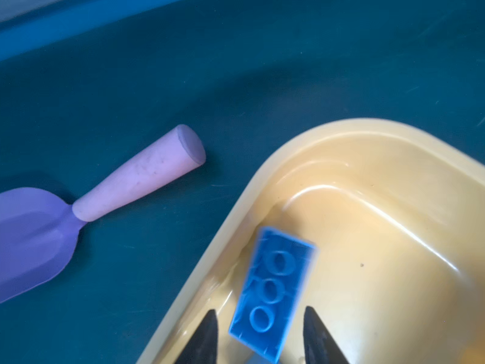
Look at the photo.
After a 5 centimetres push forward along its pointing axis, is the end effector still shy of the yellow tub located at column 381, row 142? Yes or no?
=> No
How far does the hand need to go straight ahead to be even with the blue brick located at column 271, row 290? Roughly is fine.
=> 0.02 metres in the pointing direction.
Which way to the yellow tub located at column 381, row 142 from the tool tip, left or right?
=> Pretty sure it's right.
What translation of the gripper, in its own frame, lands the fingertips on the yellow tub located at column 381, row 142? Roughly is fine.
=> Move the gripper 0.05 metres right, 0.07 metres up and 0.02 metres forward.
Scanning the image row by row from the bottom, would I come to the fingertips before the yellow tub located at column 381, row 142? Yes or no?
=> Yes.
